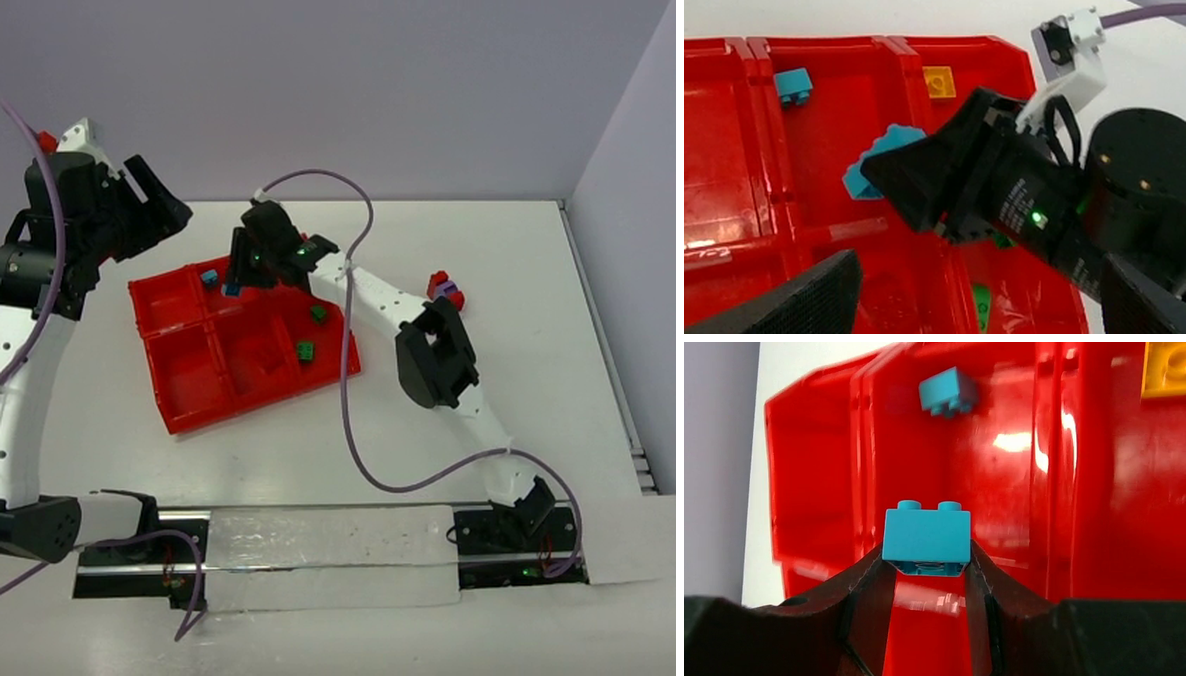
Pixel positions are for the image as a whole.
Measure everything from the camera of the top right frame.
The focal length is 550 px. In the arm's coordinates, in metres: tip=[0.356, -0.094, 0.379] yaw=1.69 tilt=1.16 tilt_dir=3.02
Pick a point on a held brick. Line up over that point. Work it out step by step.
Held brick: pixel (857, 183)
Spot straight below the gripper: (785, 294)
Error right in the picture ≈ 0.027 m
Error up in the picture ≈ 0.076 m
Picture right, in the arm's axes = (cos(yaw), sin(yaw)) = (cos(1.69), sin(1.69)) = (-0.119, 0.993)
Picture up, in the arm's axes = (-sin(yaw), cos(yaw)) = (-0.993, -0.119)
Move = error right × picture right + error up × picture up = 0.027 × (-0.119, 0.993) + 0.076 × (-0.993, -0.119) = (-0.079, 0.018) m
Target = tip + move = (0.356, -0.094) + (-0.079, 0.018) = (0.277, -0.076) m
Length of the move = √((-0.079)² + 0.018²) = 0.081 m
Lined up already (within 0.02 m)? 0.081 ≥ 0.02, so no
